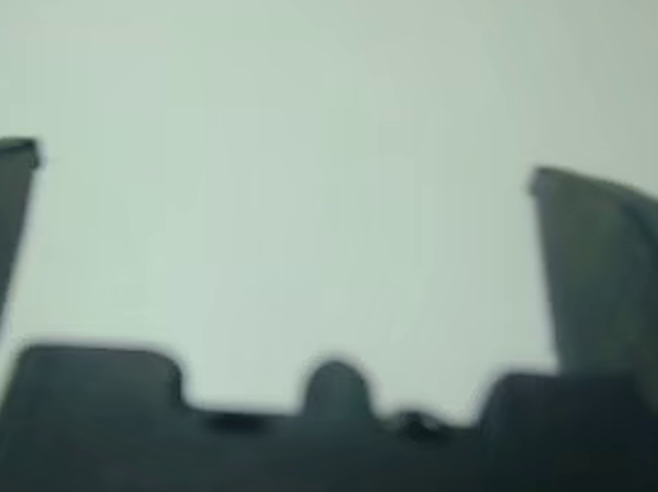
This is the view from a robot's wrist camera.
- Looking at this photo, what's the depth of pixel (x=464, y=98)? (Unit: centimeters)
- Depth: 44.8cm.
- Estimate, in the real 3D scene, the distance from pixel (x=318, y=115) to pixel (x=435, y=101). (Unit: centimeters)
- It's about 8.0cm.
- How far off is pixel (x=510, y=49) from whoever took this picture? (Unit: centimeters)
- I'd say 51.6cm.
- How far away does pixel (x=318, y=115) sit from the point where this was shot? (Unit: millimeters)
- It's roughly 403mm from the lens.
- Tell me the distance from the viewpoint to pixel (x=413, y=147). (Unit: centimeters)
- I'd estimate 39.4cm.
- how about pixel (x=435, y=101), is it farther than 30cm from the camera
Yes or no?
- Yes
